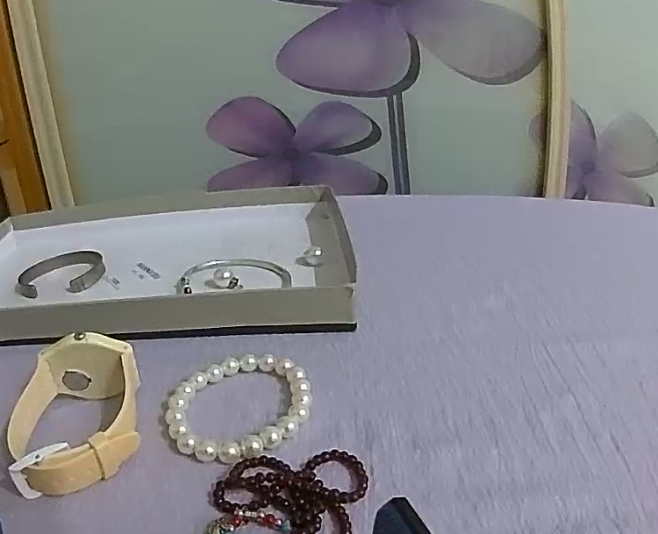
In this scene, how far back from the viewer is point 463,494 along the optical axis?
7.65 inches

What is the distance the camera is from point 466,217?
46.9 centimetres

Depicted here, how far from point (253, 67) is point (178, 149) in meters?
0.176

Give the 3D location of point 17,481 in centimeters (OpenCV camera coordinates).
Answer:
(-12.1, 8.3, 17.5)

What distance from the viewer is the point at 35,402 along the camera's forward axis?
213 millimetres

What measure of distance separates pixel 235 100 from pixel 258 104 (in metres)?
0.035

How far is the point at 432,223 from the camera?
456 millimetres

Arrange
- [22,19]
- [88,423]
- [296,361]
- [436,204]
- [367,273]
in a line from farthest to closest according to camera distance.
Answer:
[22,19] → [436,204] → [367,273] → [296,361] → [88,423]

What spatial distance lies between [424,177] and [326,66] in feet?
0.756

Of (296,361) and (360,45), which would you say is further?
(360,45)

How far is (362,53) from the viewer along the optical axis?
0.776 m

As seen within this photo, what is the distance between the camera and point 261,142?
0.821 meters

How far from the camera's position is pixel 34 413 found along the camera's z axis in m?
0.210

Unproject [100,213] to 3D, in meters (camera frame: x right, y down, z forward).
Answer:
(-0.198, -0.052, 0.447)

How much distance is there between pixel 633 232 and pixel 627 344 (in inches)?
8.56

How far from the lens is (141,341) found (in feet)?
0.948

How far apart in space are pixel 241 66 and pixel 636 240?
22.93 inches

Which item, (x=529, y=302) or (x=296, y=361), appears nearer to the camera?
(x=296, y=361)

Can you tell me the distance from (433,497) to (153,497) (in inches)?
4.32

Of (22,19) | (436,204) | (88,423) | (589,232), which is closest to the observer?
(88,423)

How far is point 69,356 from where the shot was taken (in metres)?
0.224

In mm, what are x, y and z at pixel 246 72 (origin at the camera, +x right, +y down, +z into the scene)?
(-108, -295, 773)

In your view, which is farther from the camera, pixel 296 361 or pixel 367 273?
pixel 367 273
